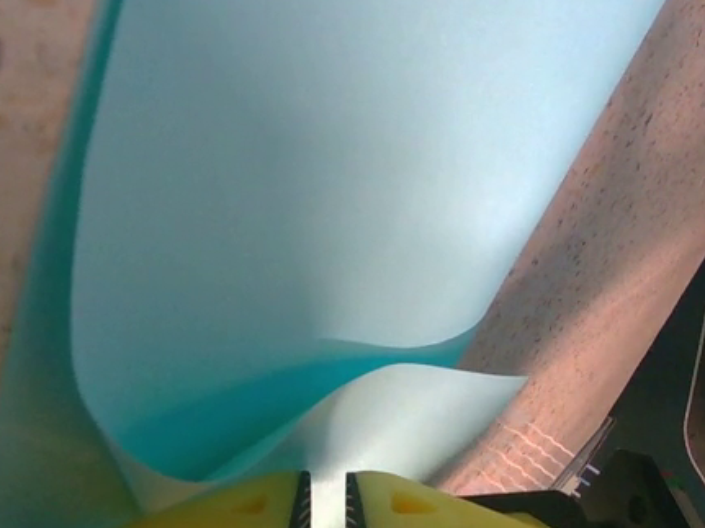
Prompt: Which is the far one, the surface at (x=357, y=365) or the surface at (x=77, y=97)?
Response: the surface at (x=357, y=365)

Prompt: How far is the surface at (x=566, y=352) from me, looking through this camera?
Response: 9.6 inches

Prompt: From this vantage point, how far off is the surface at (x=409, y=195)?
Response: 3.5 inches

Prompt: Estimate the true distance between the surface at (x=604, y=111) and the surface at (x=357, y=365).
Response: 3.0 inches

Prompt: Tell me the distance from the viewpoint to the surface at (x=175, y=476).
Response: 3.0 inches

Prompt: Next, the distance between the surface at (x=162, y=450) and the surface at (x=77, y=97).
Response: 1.8 inches

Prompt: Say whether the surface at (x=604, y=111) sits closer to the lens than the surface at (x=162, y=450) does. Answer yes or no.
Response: no

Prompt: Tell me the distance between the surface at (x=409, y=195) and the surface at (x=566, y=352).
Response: 6.9 inches

